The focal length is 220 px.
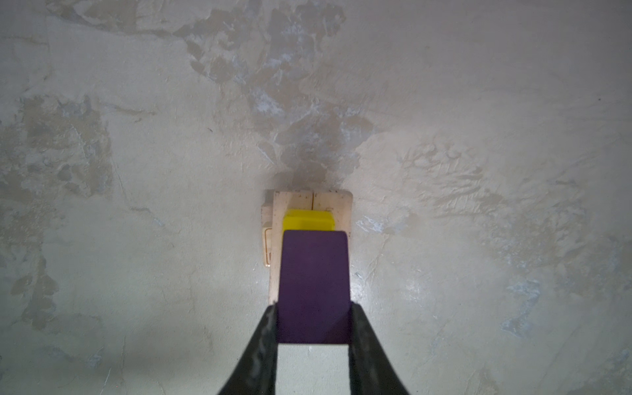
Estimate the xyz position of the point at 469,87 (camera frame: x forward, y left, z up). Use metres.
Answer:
(0.182, -0.128, 0.082)

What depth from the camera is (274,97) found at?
185 millimetres

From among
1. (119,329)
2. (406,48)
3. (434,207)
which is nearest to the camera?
(406,48)

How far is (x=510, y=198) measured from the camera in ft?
0.64

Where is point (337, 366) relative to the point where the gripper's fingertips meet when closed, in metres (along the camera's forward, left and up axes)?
(0.131, -0.027, -0.113)

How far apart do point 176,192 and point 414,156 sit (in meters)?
0.21

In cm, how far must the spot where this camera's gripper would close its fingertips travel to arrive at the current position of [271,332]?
2.2

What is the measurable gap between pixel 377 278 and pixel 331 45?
0.19m

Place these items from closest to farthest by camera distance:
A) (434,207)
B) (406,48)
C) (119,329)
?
(406,48)
(434,207)
(119,329)

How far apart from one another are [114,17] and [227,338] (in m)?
0.28

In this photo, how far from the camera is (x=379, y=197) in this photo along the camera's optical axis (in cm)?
19.7

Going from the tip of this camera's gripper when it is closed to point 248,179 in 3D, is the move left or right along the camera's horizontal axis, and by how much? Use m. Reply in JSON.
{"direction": "left", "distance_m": 0.055}

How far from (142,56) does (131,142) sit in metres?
0.07

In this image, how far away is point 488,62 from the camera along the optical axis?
0.18 m

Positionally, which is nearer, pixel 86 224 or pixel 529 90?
pixel 529 90

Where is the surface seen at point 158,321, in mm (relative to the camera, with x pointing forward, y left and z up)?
(219, 152, -117)

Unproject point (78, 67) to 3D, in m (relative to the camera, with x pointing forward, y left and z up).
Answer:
(0.183, 0.193, 0.098)

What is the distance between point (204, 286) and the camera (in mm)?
213

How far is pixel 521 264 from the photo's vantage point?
20.6 cm

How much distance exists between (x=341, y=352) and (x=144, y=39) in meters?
0.31

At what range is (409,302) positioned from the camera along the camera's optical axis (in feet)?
0.70

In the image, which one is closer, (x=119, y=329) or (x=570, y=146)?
(x=570, y=146)

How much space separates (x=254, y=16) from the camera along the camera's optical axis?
175 millimetres

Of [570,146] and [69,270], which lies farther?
[69,270]

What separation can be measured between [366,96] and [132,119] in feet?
0.65

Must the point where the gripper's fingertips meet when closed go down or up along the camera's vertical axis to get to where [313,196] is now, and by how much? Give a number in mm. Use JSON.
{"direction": "up", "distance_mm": 49}

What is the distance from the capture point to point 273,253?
0.15 metres
